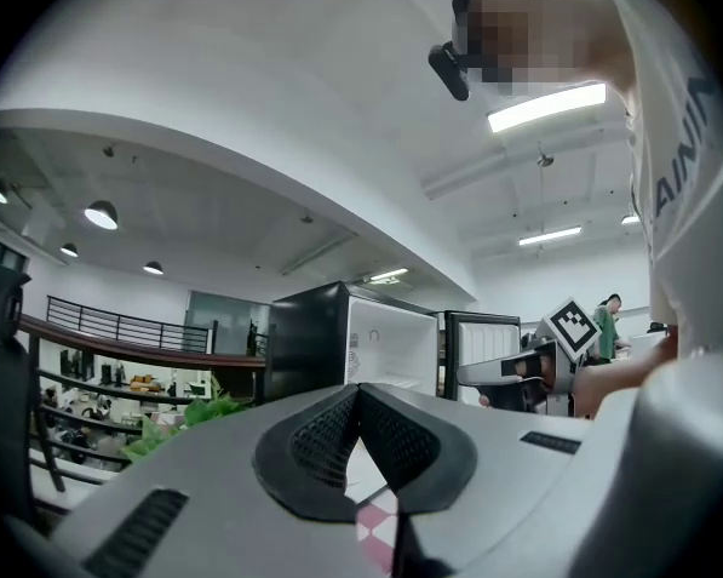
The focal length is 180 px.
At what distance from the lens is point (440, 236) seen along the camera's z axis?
2.866m

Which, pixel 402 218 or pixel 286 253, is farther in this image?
pixel 286 253

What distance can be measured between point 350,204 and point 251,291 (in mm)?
4197

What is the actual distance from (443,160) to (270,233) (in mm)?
3167

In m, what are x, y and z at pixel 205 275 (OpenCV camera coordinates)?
(-3.749, -0.350, 3.597)

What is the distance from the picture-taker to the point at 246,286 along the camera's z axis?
171.95 inches

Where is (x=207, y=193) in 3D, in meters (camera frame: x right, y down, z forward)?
(-2.254, -1.439, 2.045)

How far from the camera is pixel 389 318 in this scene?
0.481m

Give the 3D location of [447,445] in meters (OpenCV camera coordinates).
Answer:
(0.027, 0.048, 0.043)

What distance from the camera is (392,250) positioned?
6.782ft

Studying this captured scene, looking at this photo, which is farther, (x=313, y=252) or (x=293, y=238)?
(x=313, y=252)

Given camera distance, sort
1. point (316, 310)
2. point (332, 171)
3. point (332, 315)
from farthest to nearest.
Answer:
point (332, 171) → point (316, 310) → point (332, 315)

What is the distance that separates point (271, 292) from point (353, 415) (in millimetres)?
5467

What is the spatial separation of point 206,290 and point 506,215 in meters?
6.764

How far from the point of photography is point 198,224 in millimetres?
2637

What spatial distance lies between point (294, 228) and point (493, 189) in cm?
346.4

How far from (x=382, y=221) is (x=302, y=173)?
2.879ft

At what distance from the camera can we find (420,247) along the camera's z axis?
228.4 cm

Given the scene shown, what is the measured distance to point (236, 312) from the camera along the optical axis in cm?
445.0

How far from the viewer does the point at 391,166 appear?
6.875ft

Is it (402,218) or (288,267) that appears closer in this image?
(402,218)

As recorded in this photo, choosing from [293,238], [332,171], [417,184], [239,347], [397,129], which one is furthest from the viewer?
[239,347]

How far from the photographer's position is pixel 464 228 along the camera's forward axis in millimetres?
3468
